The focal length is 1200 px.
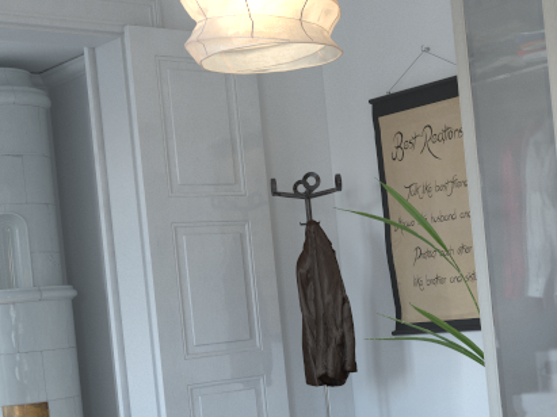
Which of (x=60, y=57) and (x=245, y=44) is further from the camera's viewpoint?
(x=60, y=57)

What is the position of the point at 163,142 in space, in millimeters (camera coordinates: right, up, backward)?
(-498, 283, -5404)

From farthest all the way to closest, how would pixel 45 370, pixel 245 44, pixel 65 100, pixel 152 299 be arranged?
1. pixel 65 100
2. pixel 45 370
3. pixel 152 299
4. pixel 245 44

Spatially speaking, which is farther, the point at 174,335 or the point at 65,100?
the point at 65,100

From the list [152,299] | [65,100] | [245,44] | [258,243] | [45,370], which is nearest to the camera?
[245,44]

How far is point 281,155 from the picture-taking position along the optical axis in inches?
232

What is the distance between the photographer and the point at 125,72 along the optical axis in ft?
17.8

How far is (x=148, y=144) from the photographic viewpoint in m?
5.36

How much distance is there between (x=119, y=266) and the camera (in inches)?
217

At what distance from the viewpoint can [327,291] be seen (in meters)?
5.37

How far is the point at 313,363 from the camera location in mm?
5387

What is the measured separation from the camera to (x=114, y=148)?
5.52 meters

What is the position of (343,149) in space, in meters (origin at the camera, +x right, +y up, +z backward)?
(0.32, 0.29, -6.01)

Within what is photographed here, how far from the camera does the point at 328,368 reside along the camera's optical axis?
17.5 feet

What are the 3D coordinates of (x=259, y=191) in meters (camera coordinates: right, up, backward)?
(-0.09, 0.08, -5.69)

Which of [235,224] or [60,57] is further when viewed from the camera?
[60,57]

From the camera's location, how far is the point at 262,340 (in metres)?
5.59

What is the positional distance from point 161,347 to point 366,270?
116 centimetres

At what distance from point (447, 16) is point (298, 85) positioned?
0.92m

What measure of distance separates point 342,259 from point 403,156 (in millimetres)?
704

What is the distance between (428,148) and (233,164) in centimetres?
90

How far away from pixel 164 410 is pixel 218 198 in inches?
39.3

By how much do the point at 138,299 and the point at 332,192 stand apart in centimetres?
100
